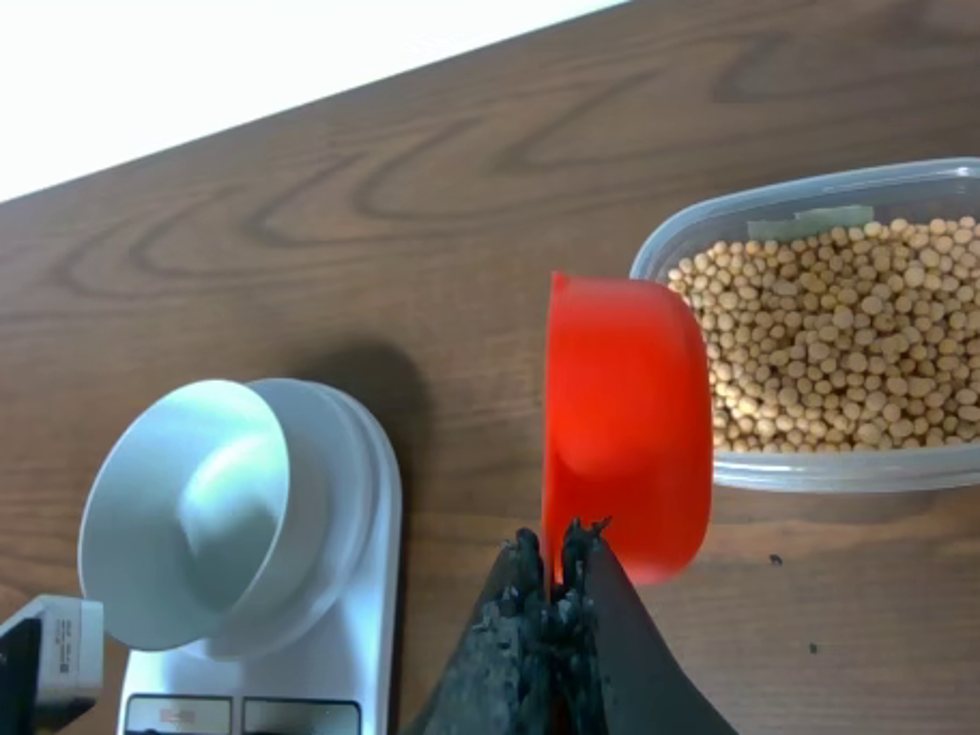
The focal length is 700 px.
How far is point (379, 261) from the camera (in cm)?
43.8
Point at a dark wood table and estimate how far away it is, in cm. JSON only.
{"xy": [179, 248], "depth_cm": 51.6}
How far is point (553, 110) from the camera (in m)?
0.434
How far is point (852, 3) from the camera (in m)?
0.387
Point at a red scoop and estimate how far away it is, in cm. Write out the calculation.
Location: (626, 426)
Endpoints: (547, 427), (710, 430)
Span in pixels = sqrt((710 - 547)^2 + (430 - 427)^2) = 163 px
Physical span: about 2.7 cm
Distance = focal length * physical span / span in pixels = 700 * 2.7 / 163 = 11.6 cm
